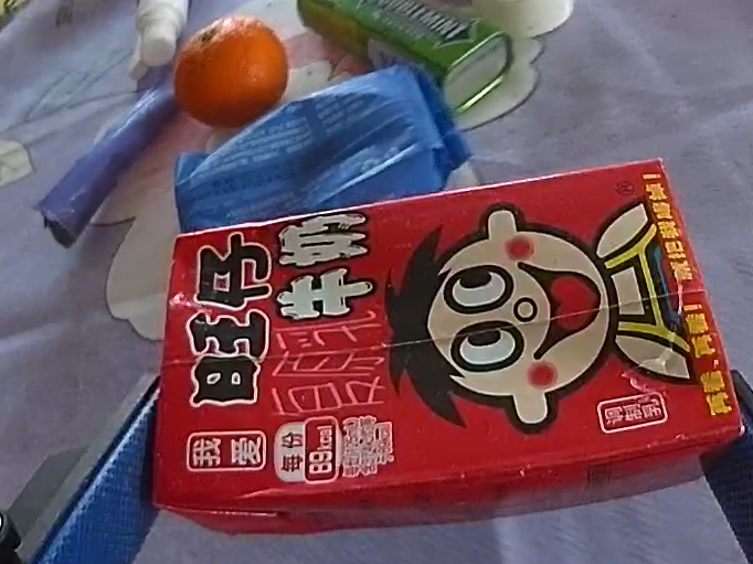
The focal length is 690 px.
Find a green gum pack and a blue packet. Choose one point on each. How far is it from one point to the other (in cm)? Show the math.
Green gum pack: at (402, 23), depth ≈ 20.9 cm
Blue packet: at (318, 151), depth ≈ 18.0 cm
Gap across the image ≈ 4.7 cm
Depth gap = 20.9 - 18.0 = 2.9 cm
Distance = √(gap across the image² + depth gap²) = √(4.7² + 2.9²) = 5.5 cm
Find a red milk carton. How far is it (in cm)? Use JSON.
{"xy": [441, 337], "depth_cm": 9.9}
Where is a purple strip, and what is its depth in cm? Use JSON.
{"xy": [103, 172], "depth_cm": 21.0}
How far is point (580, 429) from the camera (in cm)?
8.8
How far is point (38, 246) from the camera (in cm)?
20.6
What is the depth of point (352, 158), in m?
0.173
